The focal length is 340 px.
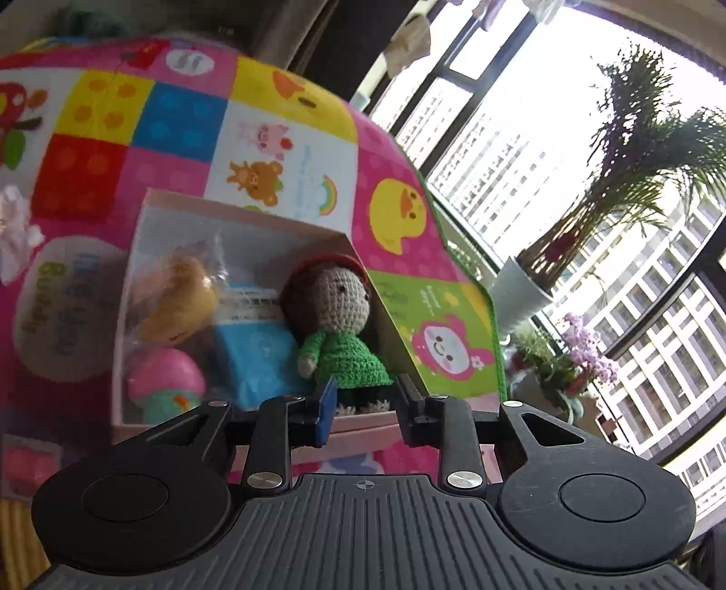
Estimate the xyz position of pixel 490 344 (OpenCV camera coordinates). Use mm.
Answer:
(180, 63, 460)

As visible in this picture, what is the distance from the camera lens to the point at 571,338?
1286mm

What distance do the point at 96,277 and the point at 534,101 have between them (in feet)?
8.549

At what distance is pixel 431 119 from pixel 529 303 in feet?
6.469

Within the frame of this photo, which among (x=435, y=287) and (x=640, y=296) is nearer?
(x=435, y=287)

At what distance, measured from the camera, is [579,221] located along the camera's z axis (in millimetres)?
1319

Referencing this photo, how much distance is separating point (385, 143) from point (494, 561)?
55.3 cm

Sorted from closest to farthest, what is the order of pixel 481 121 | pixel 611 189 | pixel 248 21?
pixel 248 21 → pixel 611 189 → pixel 481 121

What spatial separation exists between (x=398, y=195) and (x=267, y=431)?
0.470m

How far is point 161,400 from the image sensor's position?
149mm

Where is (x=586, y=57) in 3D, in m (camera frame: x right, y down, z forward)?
(1.521, -1.663, 1.490)

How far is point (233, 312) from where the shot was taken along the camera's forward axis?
8.40 inches

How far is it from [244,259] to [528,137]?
2366 millimetres

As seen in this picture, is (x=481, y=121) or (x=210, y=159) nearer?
(x=210, y=159)

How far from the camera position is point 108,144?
0.245m

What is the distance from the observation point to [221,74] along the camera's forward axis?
0.338 metres

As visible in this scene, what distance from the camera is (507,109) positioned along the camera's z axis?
206.6 cm

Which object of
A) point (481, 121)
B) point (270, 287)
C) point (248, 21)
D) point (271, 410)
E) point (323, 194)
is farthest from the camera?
point (481, 121)

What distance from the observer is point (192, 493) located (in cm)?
5.3

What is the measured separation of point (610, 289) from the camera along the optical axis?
156.5cm

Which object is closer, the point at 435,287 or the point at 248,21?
the point at 435,287

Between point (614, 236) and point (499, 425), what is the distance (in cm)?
201.7

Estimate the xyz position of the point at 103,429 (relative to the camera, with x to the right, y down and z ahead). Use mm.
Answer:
(-154, 76, 145)
